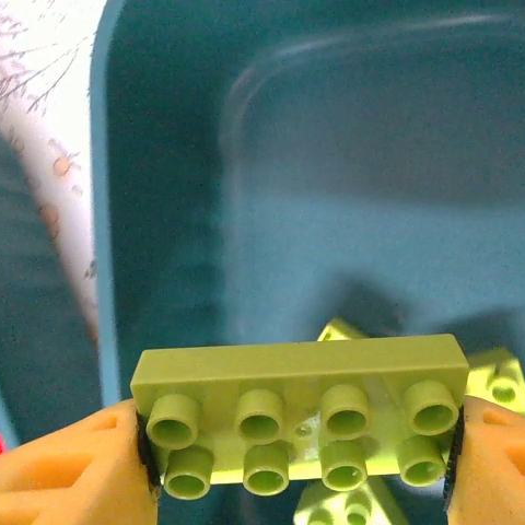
What is the true length of the light green lego @ column 338, row 412, not its size in pixels, in cm? ~5.8cm
Between the light green lego @ column 338, row 412 and the dark teal container @ column 401, row 166, what's closest to the camera? the light green lego
